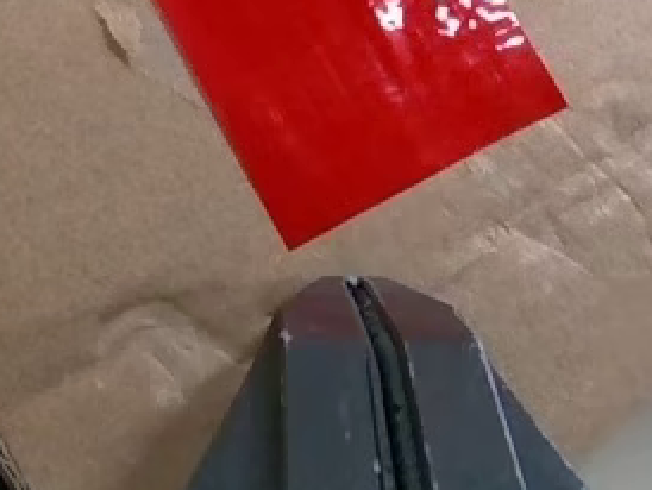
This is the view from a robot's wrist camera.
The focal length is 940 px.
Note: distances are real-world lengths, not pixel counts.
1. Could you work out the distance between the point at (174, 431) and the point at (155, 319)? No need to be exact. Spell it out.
One centimetre
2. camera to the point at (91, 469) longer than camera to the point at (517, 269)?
No
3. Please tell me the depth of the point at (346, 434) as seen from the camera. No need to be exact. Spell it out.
Seven centimetres
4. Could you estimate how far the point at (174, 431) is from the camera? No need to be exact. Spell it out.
Nine centimetres
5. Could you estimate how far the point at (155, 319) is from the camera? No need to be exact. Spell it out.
Nine centimetres
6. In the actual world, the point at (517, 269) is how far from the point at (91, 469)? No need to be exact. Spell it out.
Five centimetres
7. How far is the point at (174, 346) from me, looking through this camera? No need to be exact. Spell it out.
Nine centimetres
